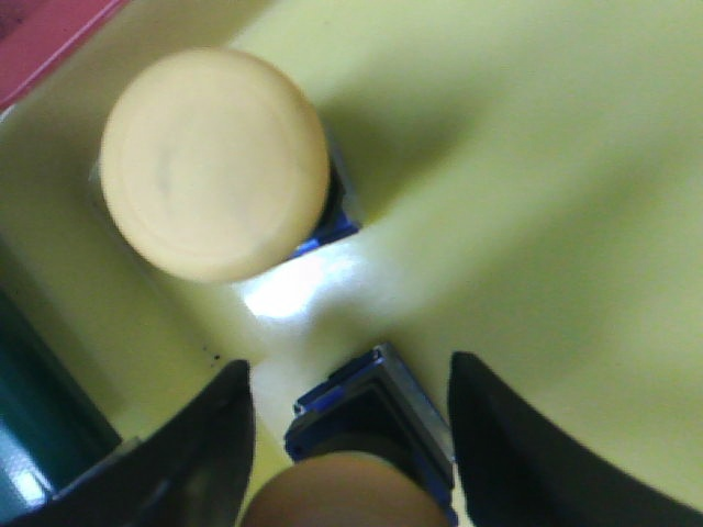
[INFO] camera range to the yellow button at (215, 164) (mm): 89
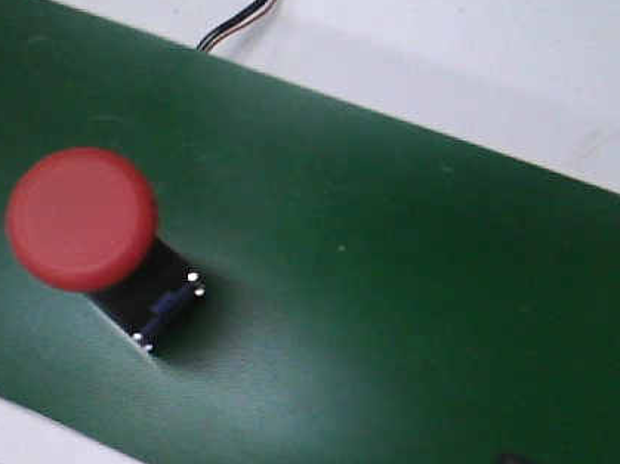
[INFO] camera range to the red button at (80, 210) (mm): 169
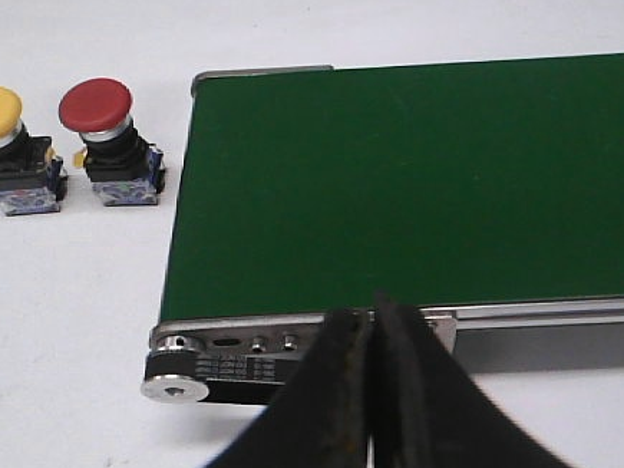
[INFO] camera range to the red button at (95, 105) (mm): 376
